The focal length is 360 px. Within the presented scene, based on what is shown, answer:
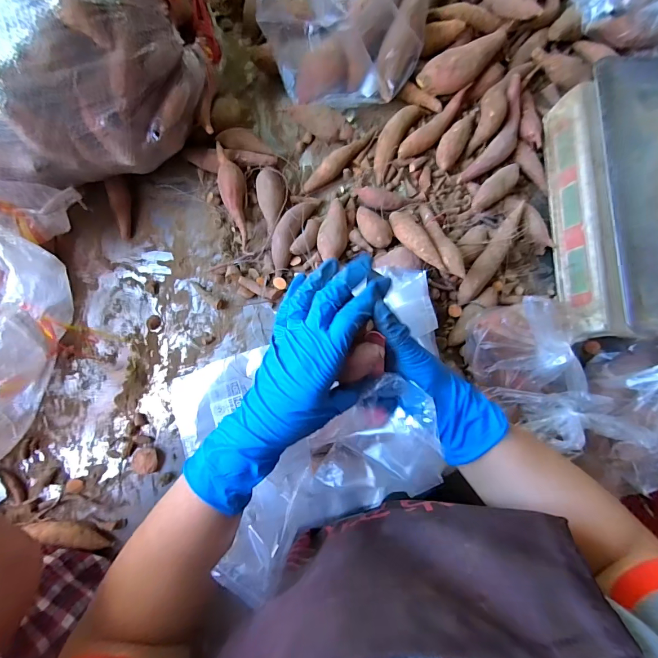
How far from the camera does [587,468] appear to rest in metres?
0.41

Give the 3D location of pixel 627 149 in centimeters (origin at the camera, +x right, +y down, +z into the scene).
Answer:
(34.8, -20.9, 42.6)

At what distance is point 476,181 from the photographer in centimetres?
51.8

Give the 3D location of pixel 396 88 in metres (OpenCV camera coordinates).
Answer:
(0.094, -0.336, 0.510)

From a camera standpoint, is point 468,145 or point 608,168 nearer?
point 608,168

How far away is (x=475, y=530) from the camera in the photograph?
0.846 feet

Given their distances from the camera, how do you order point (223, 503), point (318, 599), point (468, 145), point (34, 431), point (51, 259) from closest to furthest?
point (318, 599)
point (223, 503)
point (51, 259)
point (34, 431)
point (468, 145)

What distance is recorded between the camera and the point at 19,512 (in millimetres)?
442

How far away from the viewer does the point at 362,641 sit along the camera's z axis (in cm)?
17.7

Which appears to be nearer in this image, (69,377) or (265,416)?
(265,416)

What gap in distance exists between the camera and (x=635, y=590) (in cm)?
24.1

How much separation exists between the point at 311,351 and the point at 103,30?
36.7 cm

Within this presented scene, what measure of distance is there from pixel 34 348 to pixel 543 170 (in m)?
0.66

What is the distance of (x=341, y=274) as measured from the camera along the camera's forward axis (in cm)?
29.2

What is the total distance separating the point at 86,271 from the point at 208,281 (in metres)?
0.17

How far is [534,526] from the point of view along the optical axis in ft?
0.80

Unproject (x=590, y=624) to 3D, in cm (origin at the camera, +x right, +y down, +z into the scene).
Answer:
(12.7, 14.4, 17.8)

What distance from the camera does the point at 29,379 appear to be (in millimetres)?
375

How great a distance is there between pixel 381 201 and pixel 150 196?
0.33 meters

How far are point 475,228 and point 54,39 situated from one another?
490 millimetres

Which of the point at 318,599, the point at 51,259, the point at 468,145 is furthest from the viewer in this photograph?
the point at 468,145

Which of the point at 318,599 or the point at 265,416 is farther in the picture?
the point at 265,416

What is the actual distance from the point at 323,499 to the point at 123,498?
24.6cm
